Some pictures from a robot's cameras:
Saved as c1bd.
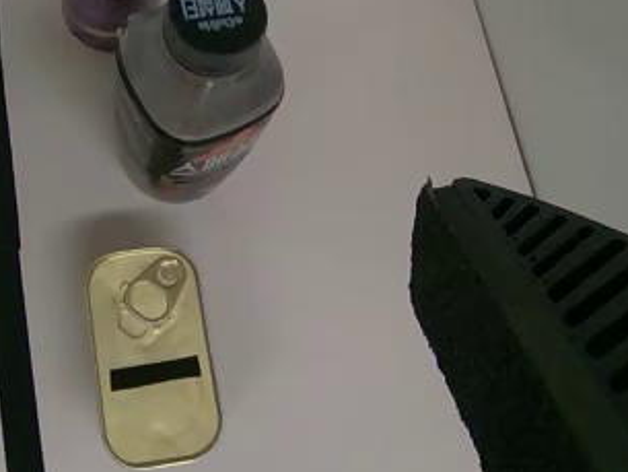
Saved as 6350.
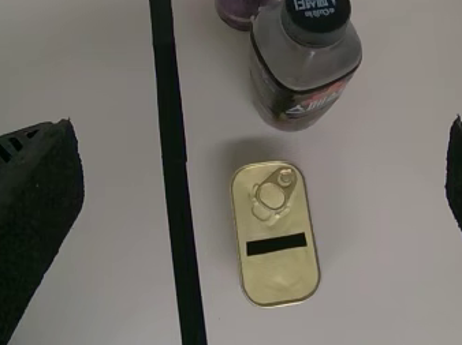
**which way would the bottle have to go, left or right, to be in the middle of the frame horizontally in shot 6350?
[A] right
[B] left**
B

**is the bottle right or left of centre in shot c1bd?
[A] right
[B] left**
B

